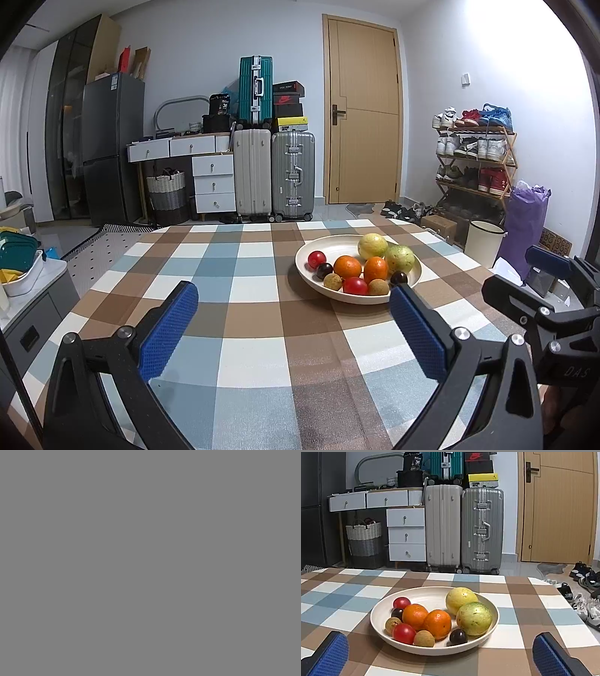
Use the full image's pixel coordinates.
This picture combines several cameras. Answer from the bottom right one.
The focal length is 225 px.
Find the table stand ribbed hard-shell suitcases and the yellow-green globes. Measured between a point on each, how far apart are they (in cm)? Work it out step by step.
Table stand ribbed hard-shell suitcases: pixel (482, 531), depth ≈ 176.6 cm
Yellow-green globes: pixel (474, 619), depth ≈ 28.8 cm
Difference in the image plane ≈ 48.4 cm
Depth difference = 176.6 − 28.8 = 147.8 cm
Distance = √(difference in the image plane² + depth difference²) = √(48.4² + 147.8²) = 155.5 cm
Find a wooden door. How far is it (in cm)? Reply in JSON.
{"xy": [557, 472], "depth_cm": 195.0}
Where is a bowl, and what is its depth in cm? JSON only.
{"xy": [430, 650], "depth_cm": 24.8}
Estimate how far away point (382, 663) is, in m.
0.257
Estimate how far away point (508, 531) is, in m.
2.231
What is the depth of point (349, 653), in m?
0.269
